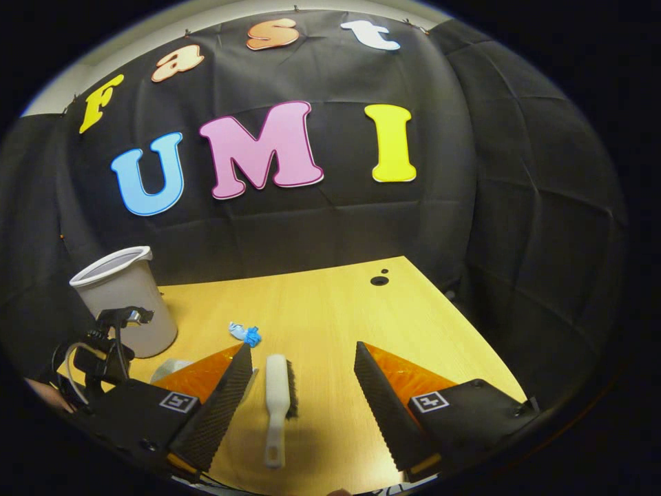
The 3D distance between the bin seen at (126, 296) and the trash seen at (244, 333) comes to 27.5 cm.
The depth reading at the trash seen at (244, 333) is 42.3 cm.
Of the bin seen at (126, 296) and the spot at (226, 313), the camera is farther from the spot at (226, 313).
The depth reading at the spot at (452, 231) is 74.6 cm.
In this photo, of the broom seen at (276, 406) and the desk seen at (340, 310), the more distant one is the desk.
